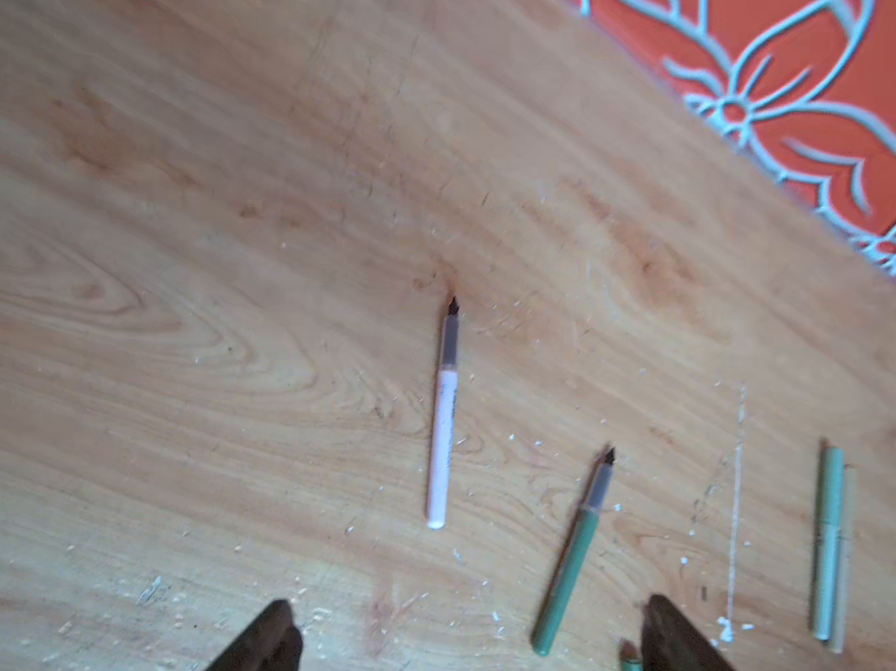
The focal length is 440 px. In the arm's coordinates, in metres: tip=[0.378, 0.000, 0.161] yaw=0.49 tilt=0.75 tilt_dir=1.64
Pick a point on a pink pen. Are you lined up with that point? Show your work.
Pink pen: at (444, 427)
Going straight down, the gripper lands at: (355, 533)
Offset right in the picture ≈ 0.044 m
Offset up in the picture ≈ 0.051 m
Picture right, in the arm's axes = (cos(yaw), sin(yaw)) = (cos(0.49), sin(0.49)) = (0.882, 0.471)
Picture up, in the arm's axes = (-sin(yaw), cos(yaw)) = (-0.471, 0.882)
Move = offset right × picture right + offset up × picture up = 0.044 × (0.882, 0.471) + 0.051 × (-0.471, 0.882) = (0.015, 0.066) m
Target = tip + move = (0.378, 0.000) + (0.015, 0.066) = (0.393, 0.066) m
Length of the move = √(0.015² + 0.066²) = 0.068 m
Lined up (within 0.02 m)? 0.068 ≥ 0.02, so no
